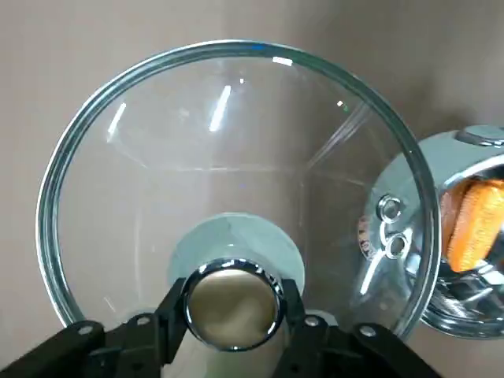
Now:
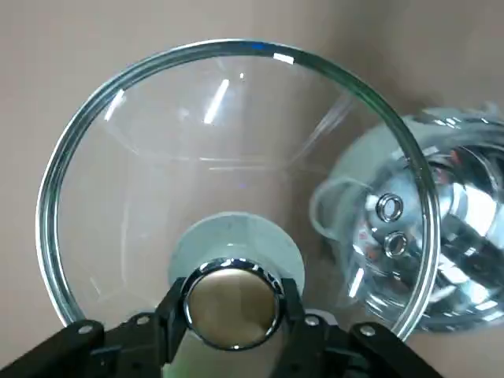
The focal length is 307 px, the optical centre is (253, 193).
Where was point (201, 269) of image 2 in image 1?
moved
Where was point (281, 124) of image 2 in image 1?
[308, 138]
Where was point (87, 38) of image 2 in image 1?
[107, 61]
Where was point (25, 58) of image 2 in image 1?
[45, 83]
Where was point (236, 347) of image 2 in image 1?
moved
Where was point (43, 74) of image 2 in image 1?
[63, 98]
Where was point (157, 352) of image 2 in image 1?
on the gripper
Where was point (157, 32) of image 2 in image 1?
hidden
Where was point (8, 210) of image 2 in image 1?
[31, 234]
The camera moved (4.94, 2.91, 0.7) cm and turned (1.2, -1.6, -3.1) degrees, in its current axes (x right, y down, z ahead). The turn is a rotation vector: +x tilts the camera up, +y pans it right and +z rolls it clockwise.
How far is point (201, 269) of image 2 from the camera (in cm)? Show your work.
In image 1: it moved, so can't triangulate
Estimated depth ≈ 13.0 cm
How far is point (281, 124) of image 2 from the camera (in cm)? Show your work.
In image 1: (308, 138)
Lens distortion: small
Without the rotation = (308, 138) rotated by (-1.2, 1.6, 3.1) degrees = (319, 148)
Disparity in x = 319 - 281 = 38 px
Pixels from centre = 319 - 253 = 66 px
Depth = (focal length * move right - pixels from centre * move ahead) / disparity = (307 * 4.94 - 66 * 0.7) / 38 = (1516.58 - 46.2) / 38 = 1470.38 / 38 = 38.7 cm
